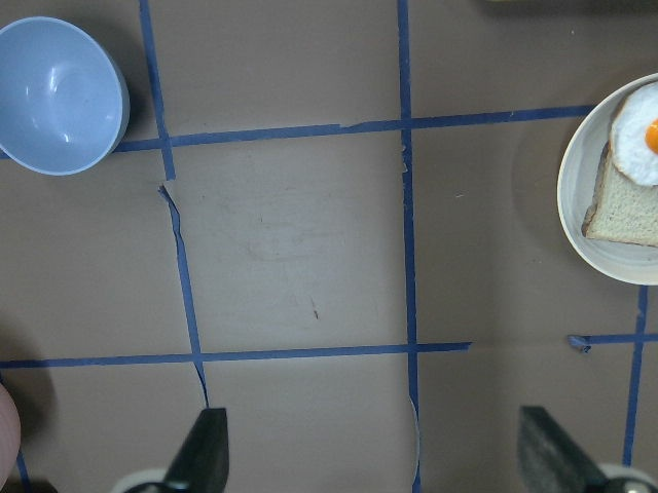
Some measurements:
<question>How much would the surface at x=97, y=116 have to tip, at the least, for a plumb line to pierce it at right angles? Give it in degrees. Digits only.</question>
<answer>5</answer>
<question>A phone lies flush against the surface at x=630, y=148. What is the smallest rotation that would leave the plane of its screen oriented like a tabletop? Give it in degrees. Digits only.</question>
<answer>13</answer>
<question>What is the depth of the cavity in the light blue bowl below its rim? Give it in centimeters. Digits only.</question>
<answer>4.1</answer>
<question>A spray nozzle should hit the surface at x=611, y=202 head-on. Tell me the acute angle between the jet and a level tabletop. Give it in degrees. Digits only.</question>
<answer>88</answer>
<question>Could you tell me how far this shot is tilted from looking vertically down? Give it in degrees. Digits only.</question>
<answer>14</answer>
